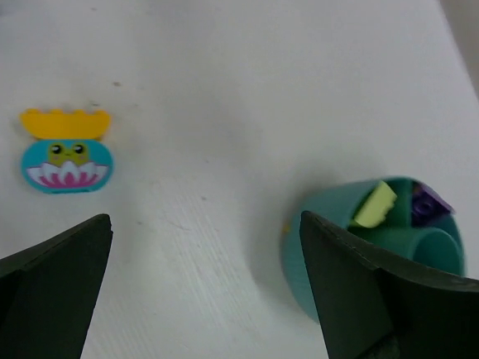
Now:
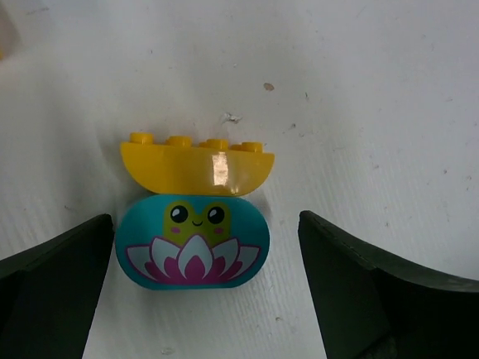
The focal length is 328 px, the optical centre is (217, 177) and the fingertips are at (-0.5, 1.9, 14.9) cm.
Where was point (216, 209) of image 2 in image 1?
[80, 146]
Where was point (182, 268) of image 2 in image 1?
[62, 178]
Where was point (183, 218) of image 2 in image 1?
[59, 151]
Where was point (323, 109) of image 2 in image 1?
[152, 95]
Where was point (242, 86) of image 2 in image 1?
[99, 85]
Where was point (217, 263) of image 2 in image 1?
[83, 175]
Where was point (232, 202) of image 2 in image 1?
[89, 142]
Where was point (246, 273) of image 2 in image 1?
[101, 180]
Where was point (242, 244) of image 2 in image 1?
[97, 164]
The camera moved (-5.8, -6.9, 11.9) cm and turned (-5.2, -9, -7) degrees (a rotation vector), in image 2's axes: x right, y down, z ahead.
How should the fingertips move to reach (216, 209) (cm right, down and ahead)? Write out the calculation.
In image 1: (80, 146)
Lens distortion: small
With the camera's turn undone = (80, 146) rotated by (5.2, 9, 7) degrees = (142, 105)
Parallax in y = 105 - 209 = -104 px
Pixels from centre = 105 - 177 = -72 px
Depth = (focal length * move down - pixels from centre * move ahead) / parallax = (328 * (-6.9) - (-72) * 11.9) / (-104) = (-2263.2 - (-856.8)) / (-104) = -1406.4 / (-104) = 13.5 cm
Right of the camera = (x - centre x) * depth / focal length = (216 - 217) * 13.5 / 328 = 0.0 cm
Down from the camera = (y - centre y) * depth / focal length = (209 - 177) * 13.5 / 328 = 1.3 cm
Offset = (right, down, depth) - fingertips = (0.0, 1.3, 13.5) - (-0.5, 1.9, 14.9) = (0.5, -0.6, -1.4) cm
Is that point where the fingertips would close? maybe
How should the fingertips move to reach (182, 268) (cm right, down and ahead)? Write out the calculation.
In image 1: (62, 178)
Lens distortion: small
With the camera's turn undone = (62, 178) rotated by (5.2, 9, 7) degrees = (123, 134)
Parallax in y = 134 - 268 = -134 px
Pixels from centre = 134 - 177 = -43 px
Depth = (focal length * move down - pixels from centre * move ahead) / parallax = (328 * (-6.9) - (-43) * 11.9) / (-134) = (-2263.2 - (-511.7)) / (-134) = -1751.5 / (-134) = 13.1 cm
Right of the camera = (x - centre x) * depth / focal length = (182 - 217) * 13.1 / 328 = -1.4 cm
Down from the camera = (y - centre y) * depth / focal length = (268 - 177) * 13.1 / 328 = 3.6 cm
Offset = (right, down, depth) - fingertips = (-1.4, 3.6, 13.1) - (-0.5, 1.9, 14.9) = (-0.9, 1.7, -1.8) cm
Is that point where the fingertips would close? yes
